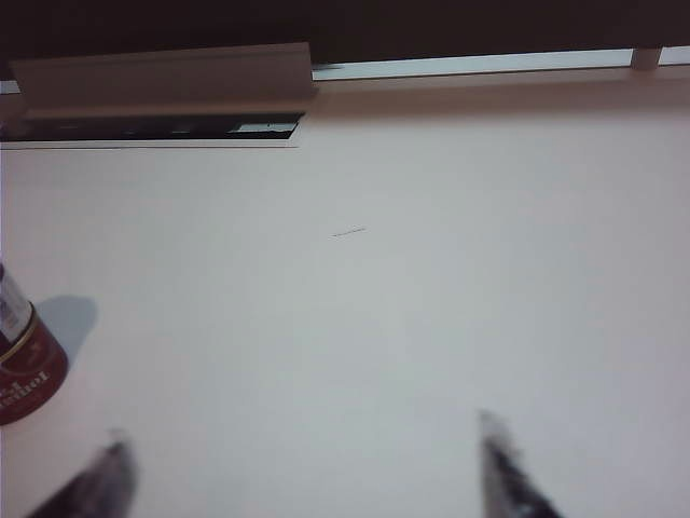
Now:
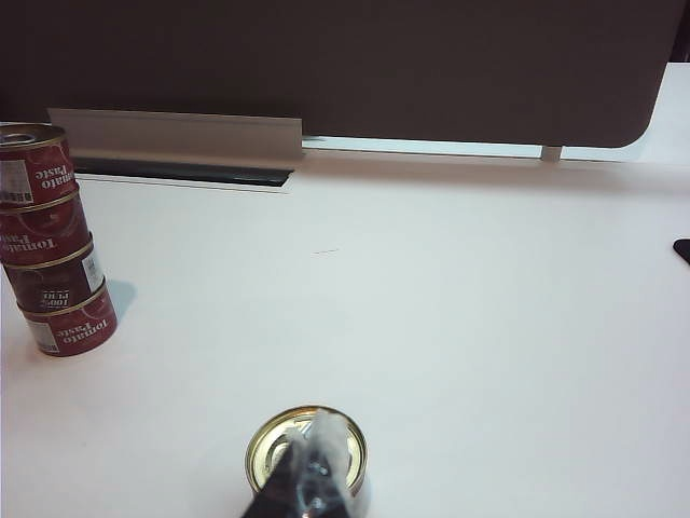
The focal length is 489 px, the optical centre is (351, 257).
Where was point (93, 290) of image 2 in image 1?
[13, 339]
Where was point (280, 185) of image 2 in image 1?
[287, 136]
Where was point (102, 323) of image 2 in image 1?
[40, 376]
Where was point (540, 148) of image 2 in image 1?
[631, 52]
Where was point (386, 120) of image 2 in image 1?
[420, 33]
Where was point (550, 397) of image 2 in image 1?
out of view
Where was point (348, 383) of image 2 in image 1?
[393, 468]
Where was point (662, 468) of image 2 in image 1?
out of view
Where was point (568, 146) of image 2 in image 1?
[670, 47]
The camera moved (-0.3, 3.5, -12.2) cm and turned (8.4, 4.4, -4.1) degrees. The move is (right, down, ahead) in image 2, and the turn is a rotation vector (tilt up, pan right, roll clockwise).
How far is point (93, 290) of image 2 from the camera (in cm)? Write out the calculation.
In image 1: (13, 339)
Lens distortion: small
Corrected for the turn = (13, 339) rotated by (-8.4, -4.4, 4.1) degrees = (-67, 394)
Parallax in x = -67 − 93 = -160 px
Pixels from centre = -67 − 351 = -418 px
Depth = (focal length × move right − pixels from centre × move ahead) ÷ parallax = (489 × (-0.3) − (-418) × (-12.2)) ÷ (-160) = (-146.7 − 5099.6) ÷ (-160) = -5246.3 ÷ (-160) = 32.8 cm
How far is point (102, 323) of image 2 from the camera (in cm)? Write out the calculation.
In image 1: (40, 376)
Lens distortion: small
Corrected for the turn = (40, 376) rotated by (-8.4, -4.4, 4.1) degrees = (-44, 438)
Parallax in x = -44 − 102 = -146 px
Pixels from centre = -44 − 351 = -395 px
Depth = (focal length × move right − pixels from centre × move ahead) ÷ parallax = (489 × (-0.3) − (-395) × (-12.2)) ÷ (-146) = (-146.7 − 4819) ÷ (-146) = -4965.7 ÷ (-146) = 34.0 cm
